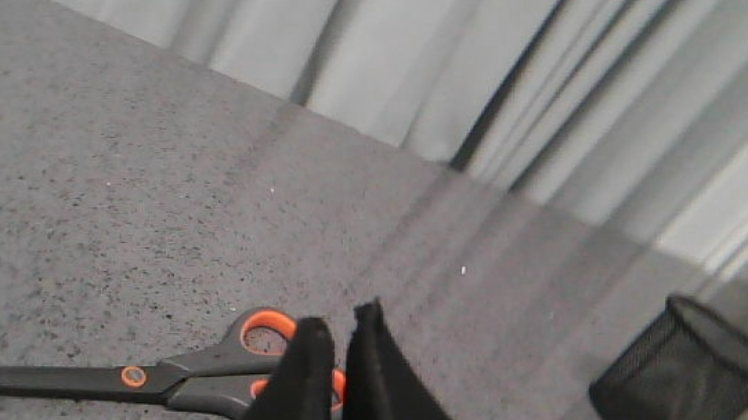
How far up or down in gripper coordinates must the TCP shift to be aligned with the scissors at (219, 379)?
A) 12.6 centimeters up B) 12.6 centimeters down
B
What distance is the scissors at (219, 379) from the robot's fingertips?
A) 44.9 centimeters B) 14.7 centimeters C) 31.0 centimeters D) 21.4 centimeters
D
